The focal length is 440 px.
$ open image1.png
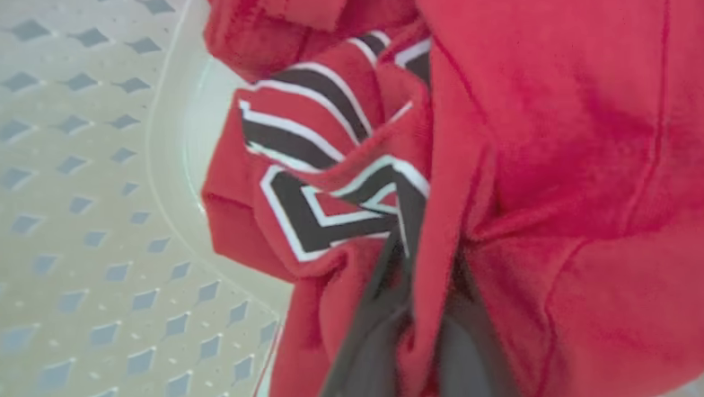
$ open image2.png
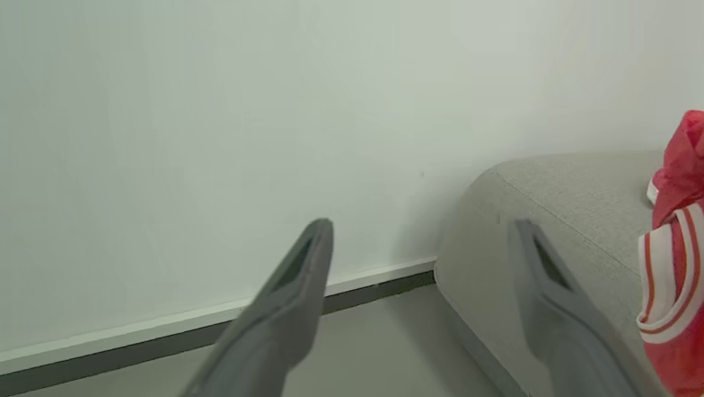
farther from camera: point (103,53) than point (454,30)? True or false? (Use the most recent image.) False
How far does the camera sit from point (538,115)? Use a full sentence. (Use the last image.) From where the picture was taken, point (538,115) is about 31.2 inches away.
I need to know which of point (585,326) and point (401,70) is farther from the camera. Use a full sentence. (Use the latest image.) When point (585,326) and point (401,70) are compared by camera distance, the farther is point (401,70).
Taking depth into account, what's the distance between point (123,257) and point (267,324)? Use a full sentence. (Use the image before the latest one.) In the real scene, point (123,257) and point (267,324) are separated by 2.3 inches, point to point.
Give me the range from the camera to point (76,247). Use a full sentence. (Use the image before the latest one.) Along the camera's viewing axis, point (76,247) is 6.0 inches out.
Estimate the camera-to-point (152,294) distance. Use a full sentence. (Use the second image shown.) The z-distance from the camera to point (152,294) is 23.8 inches.
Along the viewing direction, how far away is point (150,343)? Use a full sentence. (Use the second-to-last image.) Relative to the camera, point (150,343) sits at a depth of 6.7 inches.
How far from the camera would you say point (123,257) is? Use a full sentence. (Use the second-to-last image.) The z-distance from the camera to point (123,257) is 6.5 inches.
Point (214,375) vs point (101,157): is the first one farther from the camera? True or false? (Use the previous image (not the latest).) True
